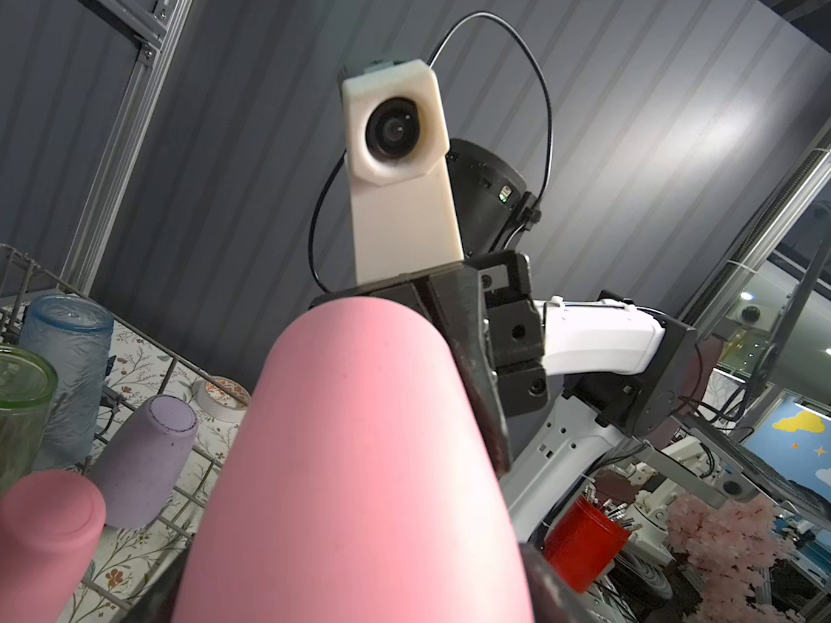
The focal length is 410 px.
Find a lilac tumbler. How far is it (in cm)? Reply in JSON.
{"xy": [137, 467], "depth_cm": 37.0}
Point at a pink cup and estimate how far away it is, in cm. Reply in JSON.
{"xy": [16, 569], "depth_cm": 23.7}
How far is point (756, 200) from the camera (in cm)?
67.1
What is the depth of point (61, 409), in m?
0.38
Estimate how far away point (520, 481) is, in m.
0.46
